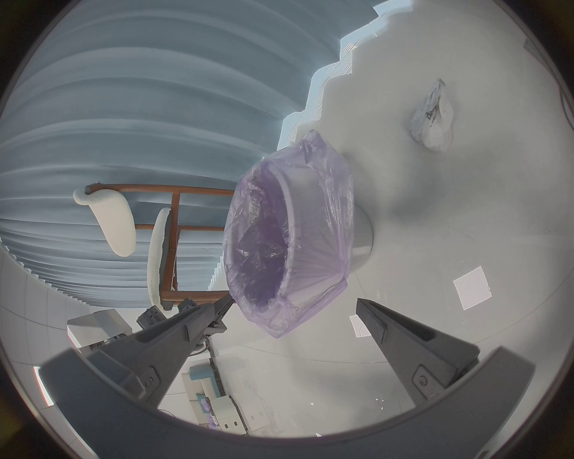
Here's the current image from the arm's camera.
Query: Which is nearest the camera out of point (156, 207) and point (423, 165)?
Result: point (423, 165)
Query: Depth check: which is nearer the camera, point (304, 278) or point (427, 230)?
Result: point (304, 278)
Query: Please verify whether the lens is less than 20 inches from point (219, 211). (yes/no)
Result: No
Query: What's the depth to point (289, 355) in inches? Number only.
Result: 19.7
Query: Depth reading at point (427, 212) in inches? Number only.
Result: 8.4
